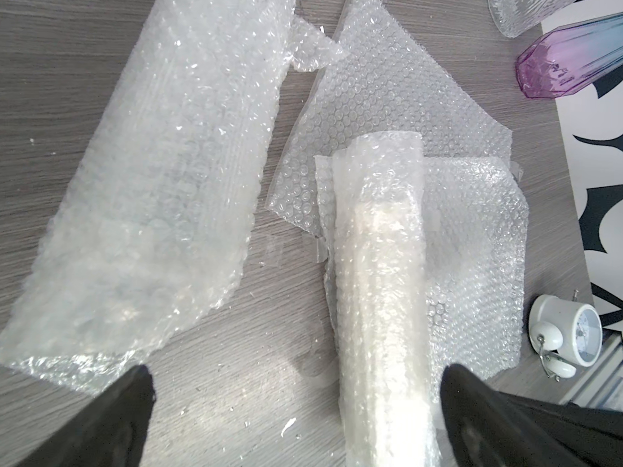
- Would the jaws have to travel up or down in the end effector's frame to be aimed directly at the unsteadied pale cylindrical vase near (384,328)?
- Shift down.
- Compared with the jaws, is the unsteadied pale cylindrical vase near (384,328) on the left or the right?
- Right, that's it.
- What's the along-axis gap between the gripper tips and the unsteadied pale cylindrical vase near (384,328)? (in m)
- Around 0.101 metres to go.
